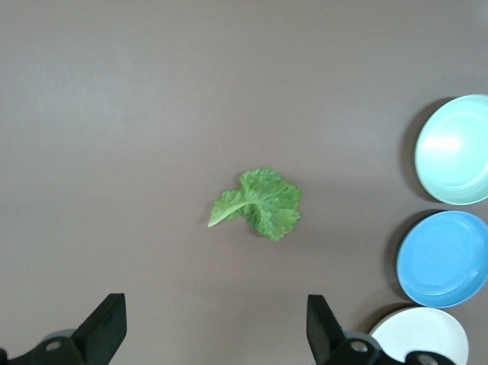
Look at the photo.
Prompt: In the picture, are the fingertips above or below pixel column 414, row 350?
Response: Above.

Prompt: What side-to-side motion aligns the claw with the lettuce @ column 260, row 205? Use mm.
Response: Right 52 mm.

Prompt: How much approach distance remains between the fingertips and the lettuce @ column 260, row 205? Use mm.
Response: 382 mm.

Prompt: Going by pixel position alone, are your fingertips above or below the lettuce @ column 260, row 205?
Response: Below.

